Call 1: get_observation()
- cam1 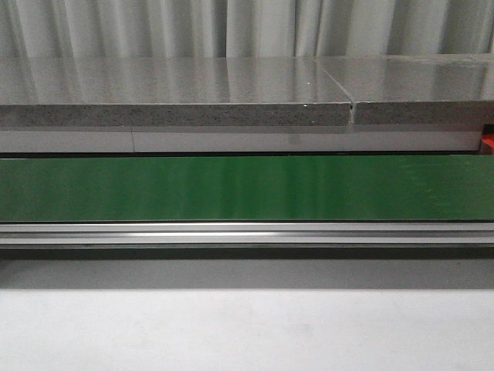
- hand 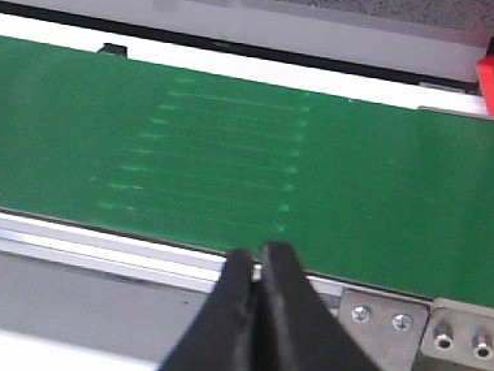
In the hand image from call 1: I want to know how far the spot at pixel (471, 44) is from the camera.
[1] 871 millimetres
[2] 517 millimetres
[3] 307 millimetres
2
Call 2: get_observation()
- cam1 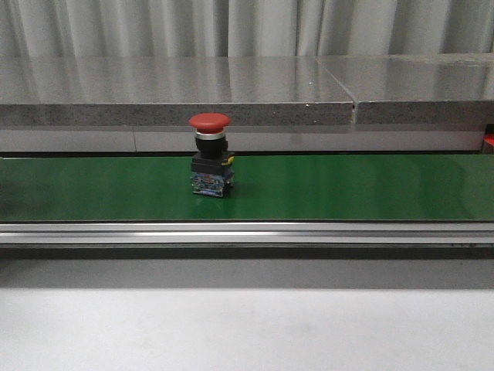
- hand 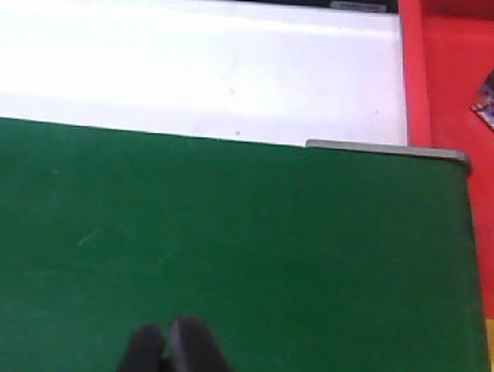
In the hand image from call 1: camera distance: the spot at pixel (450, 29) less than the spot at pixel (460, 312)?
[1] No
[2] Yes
1
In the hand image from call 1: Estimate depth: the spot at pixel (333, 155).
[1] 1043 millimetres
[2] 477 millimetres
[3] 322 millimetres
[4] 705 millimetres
3
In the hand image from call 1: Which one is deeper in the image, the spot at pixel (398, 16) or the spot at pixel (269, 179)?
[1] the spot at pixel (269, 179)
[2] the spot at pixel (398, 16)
2
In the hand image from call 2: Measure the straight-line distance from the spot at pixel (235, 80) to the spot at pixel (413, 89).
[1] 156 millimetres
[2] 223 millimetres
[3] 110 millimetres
3
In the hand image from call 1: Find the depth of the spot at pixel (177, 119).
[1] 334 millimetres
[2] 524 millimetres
1
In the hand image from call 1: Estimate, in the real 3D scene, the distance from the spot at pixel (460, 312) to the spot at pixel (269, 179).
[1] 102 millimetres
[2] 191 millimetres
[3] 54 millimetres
1
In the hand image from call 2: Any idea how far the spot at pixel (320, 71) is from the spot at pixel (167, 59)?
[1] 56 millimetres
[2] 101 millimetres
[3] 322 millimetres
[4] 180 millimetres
2
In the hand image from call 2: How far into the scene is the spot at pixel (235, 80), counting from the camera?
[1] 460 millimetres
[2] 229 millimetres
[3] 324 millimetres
1
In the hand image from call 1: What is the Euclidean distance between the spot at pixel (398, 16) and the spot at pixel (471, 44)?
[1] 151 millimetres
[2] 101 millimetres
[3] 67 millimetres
3
